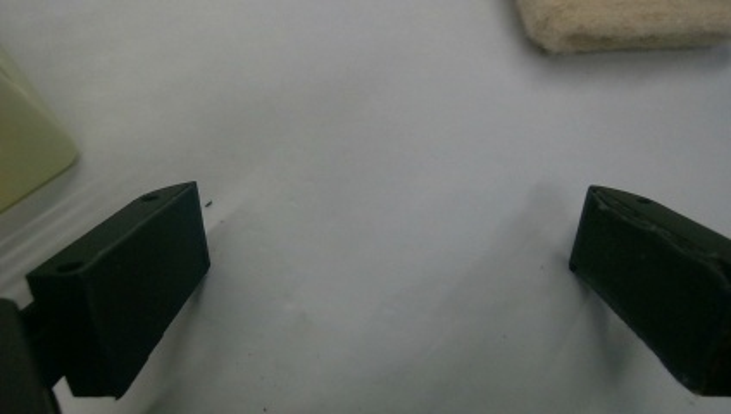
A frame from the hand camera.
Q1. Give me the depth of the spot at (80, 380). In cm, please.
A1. 5.6 centimeters

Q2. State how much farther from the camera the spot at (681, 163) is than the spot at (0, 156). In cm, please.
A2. 2.2 centimeters

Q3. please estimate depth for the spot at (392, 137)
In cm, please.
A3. 11.3 centimeters

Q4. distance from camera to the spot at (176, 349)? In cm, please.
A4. 8.8 centimeters

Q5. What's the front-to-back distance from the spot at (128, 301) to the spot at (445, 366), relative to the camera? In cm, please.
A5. 2.6 centimeters

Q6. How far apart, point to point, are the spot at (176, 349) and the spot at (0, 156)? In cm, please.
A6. 6.4 centimeters

